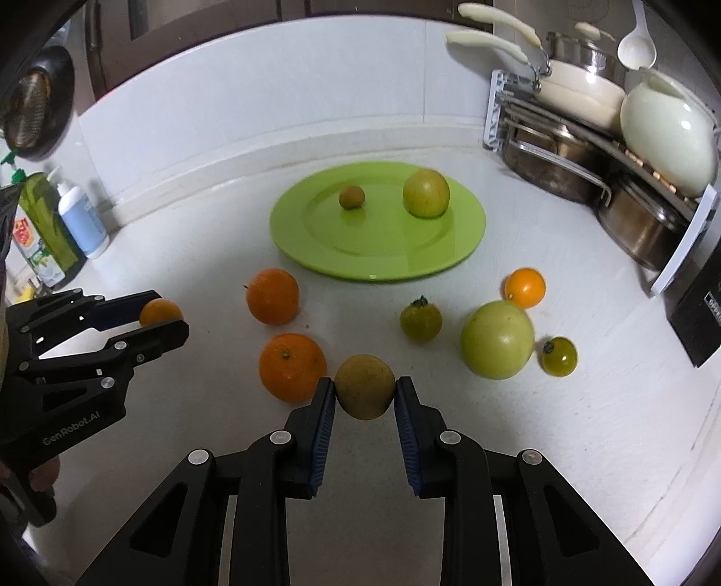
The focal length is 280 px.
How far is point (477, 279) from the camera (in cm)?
22.9
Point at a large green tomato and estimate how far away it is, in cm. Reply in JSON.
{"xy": [496, 338], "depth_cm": 14.9}
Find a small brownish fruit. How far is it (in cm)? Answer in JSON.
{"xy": [352, 196], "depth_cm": 28.0}
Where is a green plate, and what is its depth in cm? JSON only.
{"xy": [315, 238], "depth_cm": 25.7}
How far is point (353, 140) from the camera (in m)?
0.40
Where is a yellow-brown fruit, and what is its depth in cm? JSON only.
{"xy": [365, 386], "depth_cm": 10.8}
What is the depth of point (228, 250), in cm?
27.1
